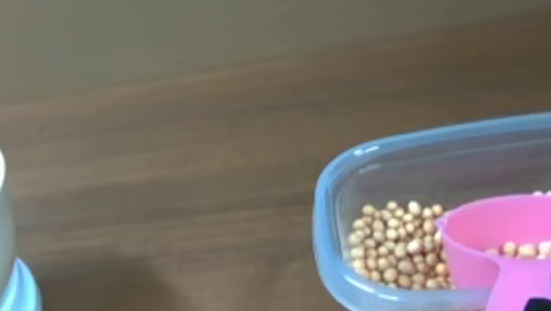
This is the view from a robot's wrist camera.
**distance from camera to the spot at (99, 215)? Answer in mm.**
457 millimetres.

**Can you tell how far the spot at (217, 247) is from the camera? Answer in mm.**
406 millimetres.

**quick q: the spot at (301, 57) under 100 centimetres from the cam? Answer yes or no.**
Yes.

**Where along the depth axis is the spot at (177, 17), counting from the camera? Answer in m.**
0.604 metres.

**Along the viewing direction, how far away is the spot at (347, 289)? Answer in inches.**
10.3 inches.

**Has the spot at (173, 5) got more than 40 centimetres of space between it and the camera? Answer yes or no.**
Yes.

